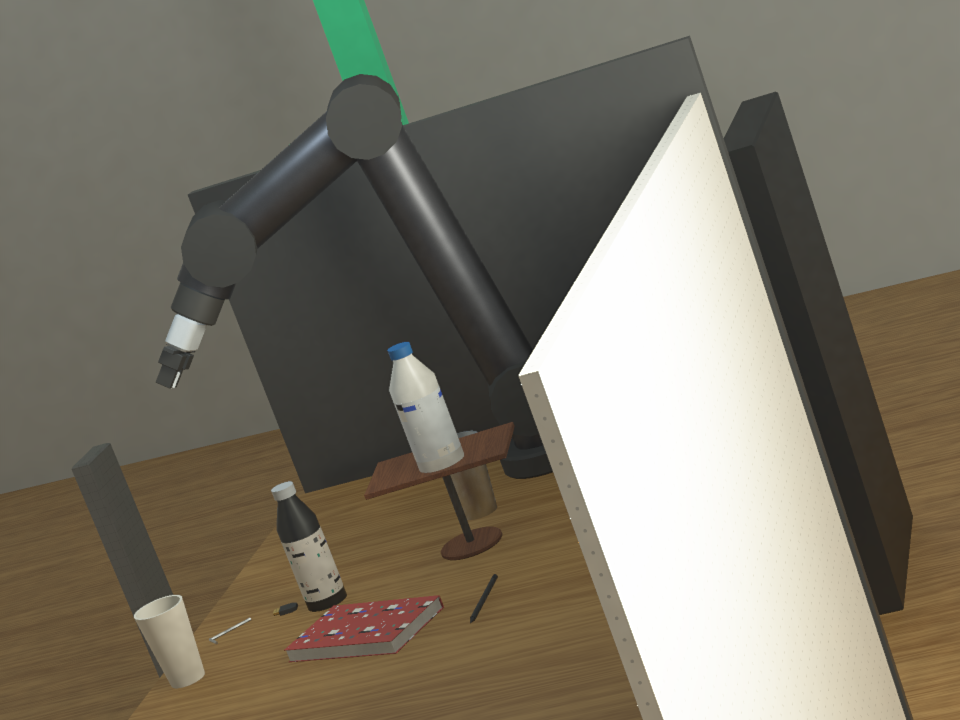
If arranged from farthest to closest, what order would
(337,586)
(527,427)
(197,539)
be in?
1. (197,539)
2. (527,427)
3. (337,586)

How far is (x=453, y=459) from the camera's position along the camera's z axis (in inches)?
112.75

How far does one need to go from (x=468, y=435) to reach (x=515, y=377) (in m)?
0.164

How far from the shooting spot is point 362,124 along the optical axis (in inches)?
117.91

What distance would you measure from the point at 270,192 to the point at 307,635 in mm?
638

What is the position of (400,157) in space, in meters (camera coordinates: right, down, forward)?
(-0.109, -0.278, 3.029)

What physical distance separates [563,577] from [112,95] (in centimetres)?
426.6

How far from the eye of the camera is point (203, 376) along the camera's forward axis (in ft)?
22.728

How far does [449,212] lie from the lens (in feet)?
10.076

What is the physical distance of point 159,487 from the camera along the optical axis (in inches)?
265.32

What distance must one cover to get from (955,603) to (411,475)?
1.542m

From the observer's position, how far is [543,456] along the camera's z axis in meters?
3.111

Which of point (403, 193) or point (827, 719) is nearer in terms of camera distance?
point (827, 719)

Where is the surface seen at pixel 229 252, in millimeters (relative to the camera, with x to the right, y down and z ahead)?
(-347, -149, 3057)

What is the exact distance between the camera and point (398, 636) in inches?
105.76

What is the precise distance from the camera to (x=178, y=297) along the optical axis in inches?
121.90

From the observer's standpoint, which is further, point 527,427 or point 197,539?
point 197,539

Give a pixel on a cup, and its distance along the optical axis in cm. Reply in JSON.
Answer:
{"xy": [171, 639], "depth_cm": 279.6}
